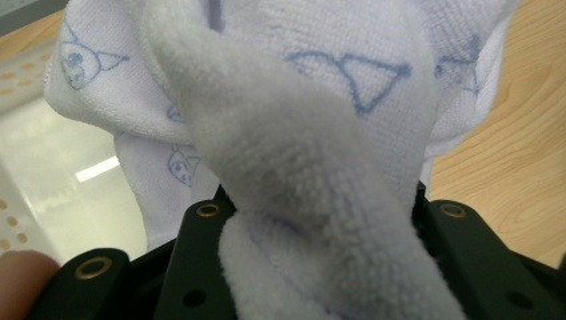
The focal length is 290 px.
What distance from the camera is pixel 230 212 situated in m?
0.09

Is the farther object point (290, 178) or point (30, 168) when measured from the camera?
point (30, 168)

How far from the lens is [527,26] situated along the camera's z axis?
0.30 m

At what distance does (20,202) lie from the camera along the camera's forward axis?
238 millimetres

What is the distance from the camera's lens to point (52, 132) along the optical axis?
0.788 feet

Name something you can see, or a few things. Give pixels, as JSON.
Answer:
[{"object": "towel", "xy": [314, 166]}]

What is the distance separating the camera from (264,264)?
6.2 cm

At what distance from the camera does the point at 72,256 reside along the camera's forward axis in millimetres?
243

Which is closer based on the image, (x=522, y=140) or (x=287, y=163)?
(x=287, y=163)

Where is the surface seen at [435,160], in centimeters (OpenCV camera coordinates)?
(15.0, 0.0, 28.4)

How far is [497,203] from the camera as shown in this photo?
29.3cm

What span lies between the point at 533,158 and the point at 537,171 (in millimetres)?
15

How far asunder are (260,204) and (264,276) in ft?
0.05

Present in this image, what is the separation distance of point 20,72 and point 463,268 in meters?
0.30

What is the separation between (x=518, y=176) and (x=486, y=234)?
29.3 cm

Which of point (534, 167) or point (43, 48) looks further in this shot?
point (534, 167)

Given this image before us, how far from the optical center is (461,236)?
2.87 inches

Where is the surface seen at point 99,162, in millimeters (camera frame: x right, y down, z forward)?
(-156, 1, 245)
